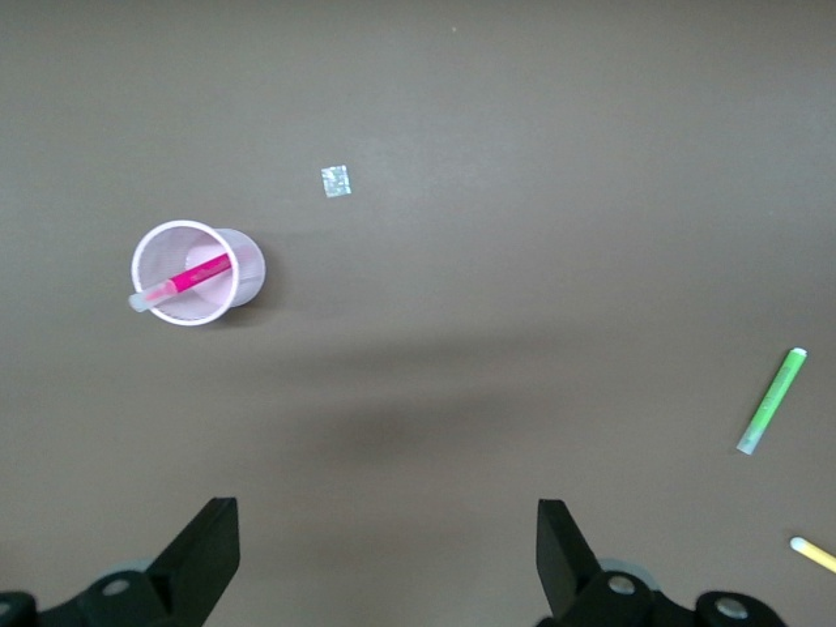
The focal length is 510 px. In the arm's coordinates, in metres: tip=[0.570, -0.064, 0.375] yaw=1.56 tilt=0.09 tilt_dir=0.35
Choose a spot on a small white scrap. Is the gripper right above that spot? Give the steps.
Small white scrap: at (335, 176)
Going straight down, the gripper lands at: (401, 318)
Offset right in the image: about -0.065 m
Offset up in the image: about 0.147 m
Image right, in the arm's axes = (cos(yaw), sin(yaw)) = (cos(1.56), sin(1.56)) = (0.011, 1.000)
Image up, in the arm's axes = (-sin(yaw), cos(yaw)) = (-1.000, 0.011)
Move = offset right * image right + offset up * image up = -0.065 * (0.011, 1.000) + 0.147 * (-1.000, 0.011) = (-0.148, -0.063) m
New position = tip + move = (0.570, -0.064) + (-0.148, -0.063) = (0.422, -0.127) m
Distance to move = sqrt((-0.148)^2 + (-0.063)^2) = 0.161 m
Lined up (within 0.02 m)? 0.161 >= 0.02, so no
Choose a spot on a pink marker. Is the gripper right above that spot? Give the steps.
Pink marker: at (210, 268)
Going straight down, the gripper lands at: (401, 318)
Offset right in the image: about -0.175 m
Offset up in the image: about 0.061 m
Image right, in the arm's axes = (cos(yaw), sin(yaw)) = (cos(1.56), sin(1.56)) = (0.011, 1.000)
Image up, in the arm's axes = (-sin(yaw), cos(yaw)) = (-1.000, 0.011)
Move = offset right * image right + offset up * image up = -0.175 * (0.011, 1.000) + 0.061 * (-1.000, 0.011) = (-0.063, -0.174) m
New position = tip + move = (0.570, -0.064) + (-0.063, -0.174) = (0.507, -0.238) m
Distance to move = sqrt((-0.063)^2 + (-0.174)^2) = 0.185 m
Lined up (within 0.02 m)? 0.185 >= 0.02, so no
